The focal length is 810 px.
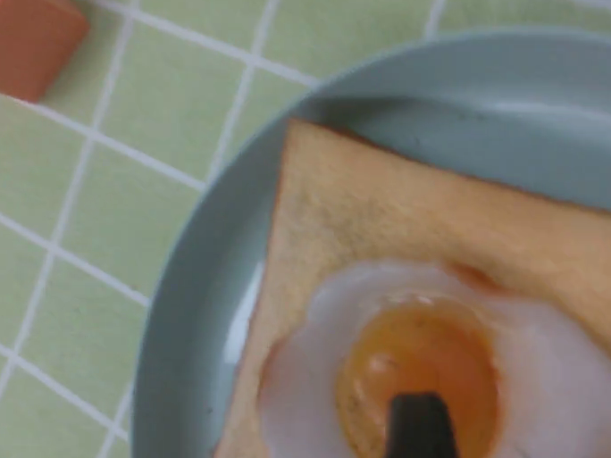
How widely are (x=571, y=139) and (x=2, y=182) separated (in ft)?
0.63

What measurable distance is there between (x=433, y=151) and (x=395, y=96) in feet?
0.06

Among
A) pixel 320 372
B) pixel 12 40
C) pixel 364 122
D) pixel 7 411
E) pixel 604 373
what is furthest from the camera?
pixel 7 411

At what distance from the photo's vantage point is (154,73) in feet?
0.85

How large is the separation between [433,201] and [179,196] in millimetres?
91

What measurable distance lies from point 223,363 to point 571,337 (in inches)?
4.03

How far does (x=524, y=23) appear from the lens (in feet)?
0.68

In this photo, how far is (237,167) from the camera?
219mm

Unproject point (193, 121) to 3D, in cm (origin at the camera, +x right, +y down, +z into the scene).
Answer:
(-3.5, -3.3, 25.0)

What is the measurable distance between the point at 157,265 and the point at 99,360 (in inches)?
1.47

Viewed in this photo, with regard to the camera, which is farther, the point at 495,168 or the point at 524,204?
the point at 495,168

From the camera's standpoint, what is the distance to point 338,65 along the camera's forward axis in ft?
0.75

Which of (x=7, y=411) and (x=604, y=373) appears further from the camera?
(x=7, y=411)

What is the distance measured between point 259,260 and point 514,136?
0.08 m

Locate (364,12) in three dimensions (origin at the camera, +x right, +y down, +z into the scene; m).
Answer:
(0.016, -0.060, 0.227)

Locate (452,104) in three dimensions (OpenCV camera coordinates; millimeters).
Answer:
(37, -32, 209)

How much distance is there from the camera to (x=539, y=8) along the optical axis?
0.21 meters

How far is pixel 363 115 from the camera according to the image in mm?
216

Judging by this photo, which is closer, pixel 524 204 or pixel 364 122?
pixel 524 204

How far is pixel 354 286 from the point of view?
7.71 inches

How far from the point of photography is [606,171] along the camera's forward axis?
19.4 cm

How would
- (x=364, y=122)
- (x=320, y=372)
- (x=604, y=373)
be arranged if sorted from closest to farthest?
(x=604, y=373), (x=320, y=372), (x=364, y=122)

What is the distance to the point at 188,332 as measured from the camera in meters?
0.24
